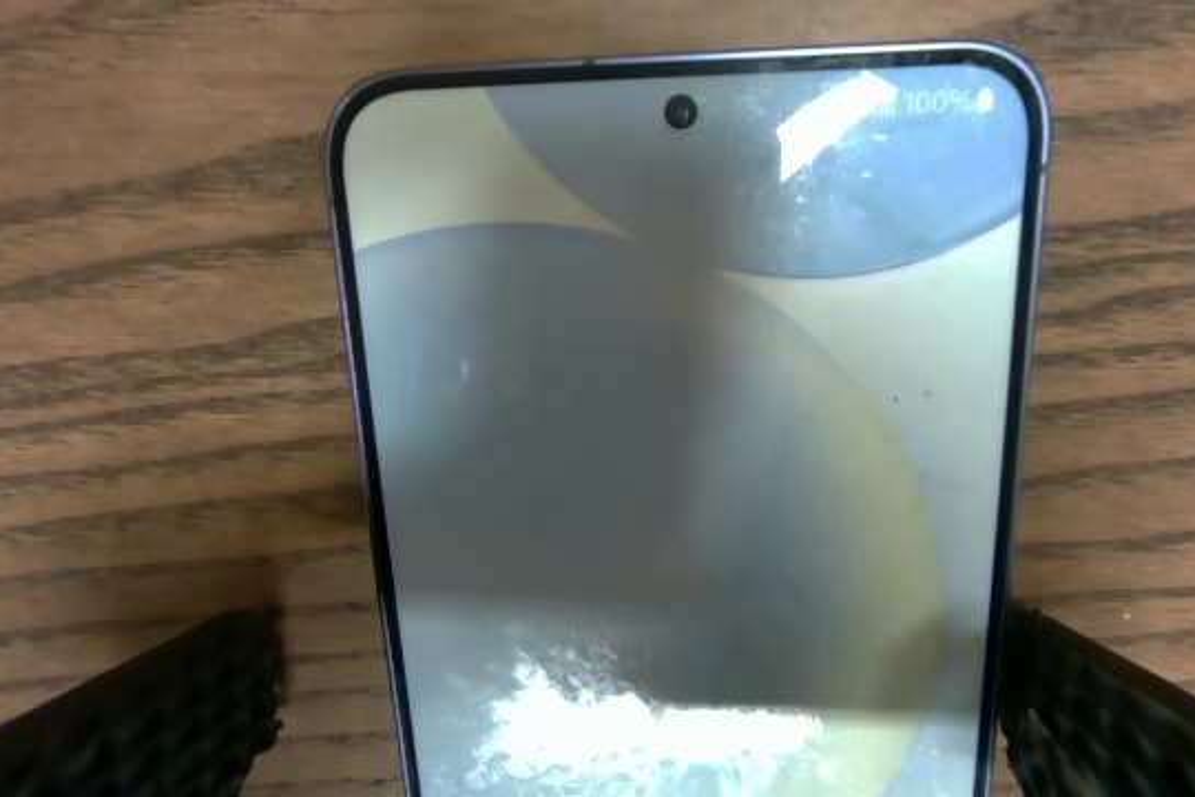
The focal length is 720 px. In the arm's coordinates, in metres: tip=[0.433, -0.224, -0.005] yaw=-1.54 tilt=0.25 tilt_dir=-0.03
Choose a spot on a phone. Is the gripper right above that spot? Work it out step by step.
Phone: at (689, 253)
Going straight down, the gripper lands at: (612, 654)
Offset right in the picture ≈ 0.009 m
Offset up in the picture ≈ 0.053 m
Picture right, in the arm's axes = (cos(yaw), sin(yaw)) = (cos(-1.54), sin(-1.54)) = (0.031, -1.000)
Picture up, in the arm's axes = (-sin(yaw), cos(yaw)) = (1.000, 0.031)
Move = offset right · picture right + offset up · picture up = 0.009 · (0.031, -1.000) + 0.053 · (1.000, 0.031) = (0.053, -0.007) m
Target = tip + move = (0.433, -0.224) + (0.053, -0.007) = (0.486, -0.231) m
Distance to move = √(0.053² + (-0.007)²) = 0.053 m
Lined up (within 0.02 m)? 0.053 ≥ 0.02, so no
